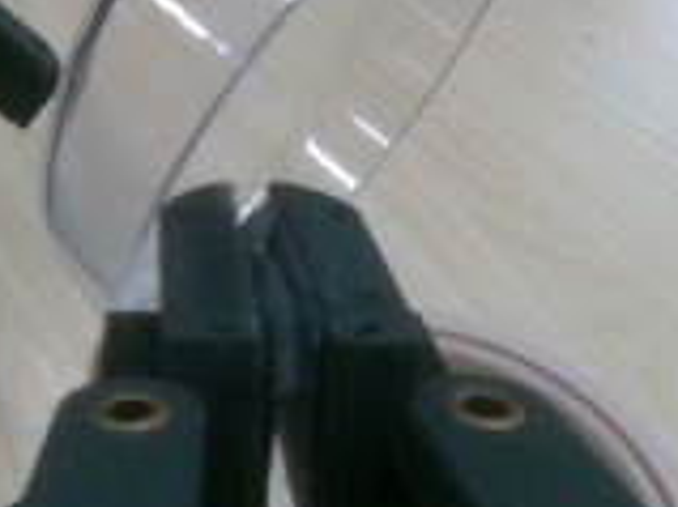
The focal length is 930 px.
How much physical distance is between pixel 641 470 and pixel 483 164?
23.0 centimetres

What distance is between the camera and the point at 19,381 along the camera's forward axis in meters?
0.25

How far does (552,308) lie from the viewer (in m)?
0.32

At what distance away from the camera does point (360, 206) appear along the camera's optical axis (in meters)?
0.34

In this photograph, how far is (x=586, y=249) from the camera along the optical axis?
35.0 cm

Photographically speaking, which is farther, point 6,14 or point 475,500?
point 6,14

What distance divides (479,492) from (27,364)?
0.722 ft

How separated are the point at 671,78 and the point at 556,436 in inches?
16.65

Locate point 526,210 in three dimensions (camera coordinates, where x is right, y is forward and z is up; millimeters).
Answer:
(67, 360, 16)

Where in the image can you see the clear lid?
(287, 6)

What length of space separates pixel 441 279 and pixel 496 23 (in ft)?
0.65

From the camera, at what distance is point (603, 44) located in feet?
1.55

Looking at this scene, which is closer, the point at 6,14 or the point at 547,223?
the point at 6,14

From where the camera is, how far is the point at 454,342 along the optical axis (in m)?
0.17

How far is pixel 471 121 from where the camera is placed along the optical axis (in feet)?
1.31

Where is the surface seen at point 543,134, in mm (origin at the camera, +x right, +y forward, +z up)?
(82, 401, 50)

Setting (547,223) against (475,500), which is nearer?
(475,500)

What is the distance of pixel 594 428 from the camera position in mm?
163
